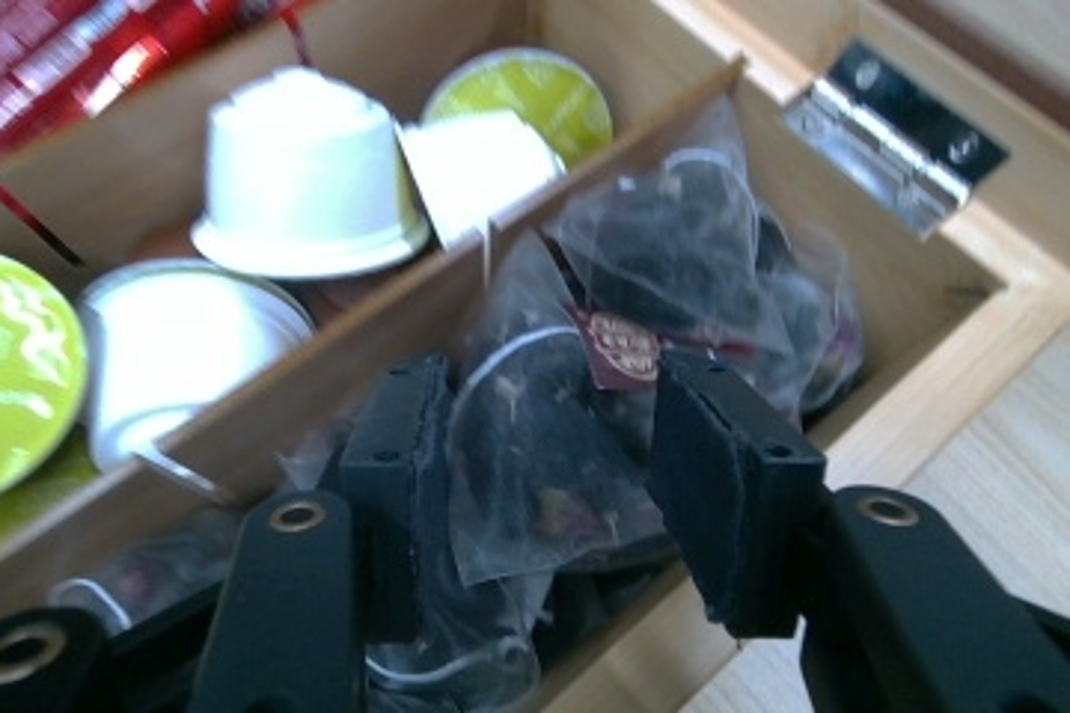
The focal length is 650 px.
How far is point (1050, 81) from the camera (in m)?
0.115
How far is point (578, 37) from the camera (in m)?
0.168
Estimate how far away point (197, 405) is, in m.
0.121
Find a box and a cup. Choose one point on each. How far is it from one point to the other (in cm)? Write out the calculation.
Box: pixel (970, 295), depth ~ 12.4 cm
Cup: pixel (313, 215), depth ~ 13.0 cm
Difference across the image ~ 12.9 cm
Depth difference = 13.0 - 12.4 = 0.6 cm
Distance = sqrt(difference across the image**2 + depth difference**2) = sqrt(12.9**2 + 0.6**2) = 12.9 cm
